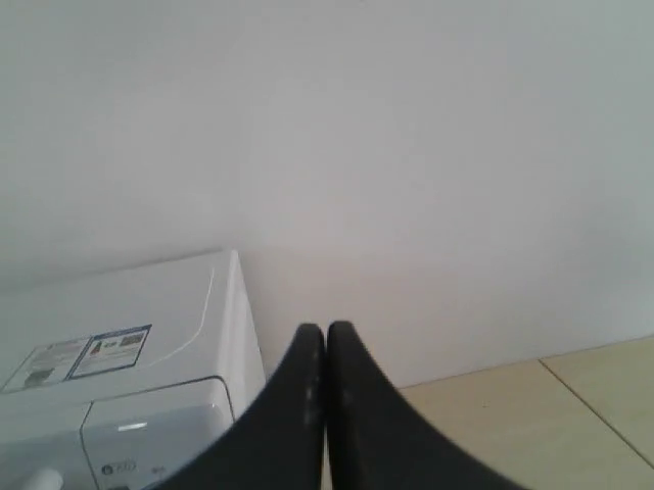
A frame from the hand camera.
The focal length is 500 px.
Operator: Find the bare wall and give the pixel.
Robot: (409, 153)
Operator: In this picture, how far from the camera is the spot at (26, 261)?
Robot: Around 22.4 inches.
Operator: how far is it the spot at (300, 350) to the spot at (86, 317)
Robot: I'd say 15.8 inches.
